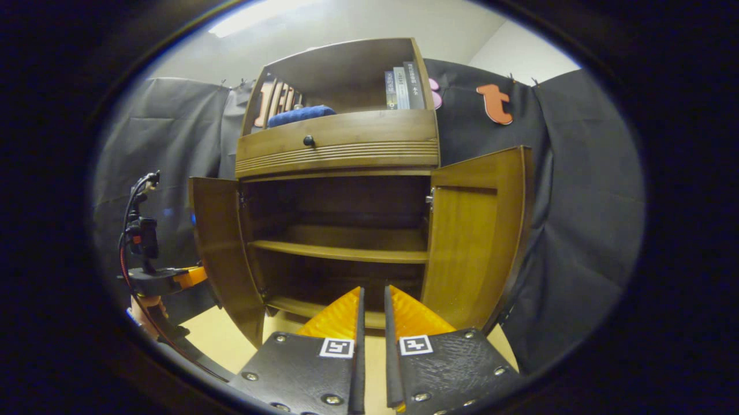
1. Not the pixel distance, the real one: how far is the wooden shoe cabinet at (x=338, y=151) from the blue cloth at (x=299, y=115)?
~18.7 cm
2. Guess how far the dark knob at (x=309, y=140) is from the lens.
~36.5 cm
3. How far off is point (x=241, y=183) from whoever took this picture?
~43.6 cm
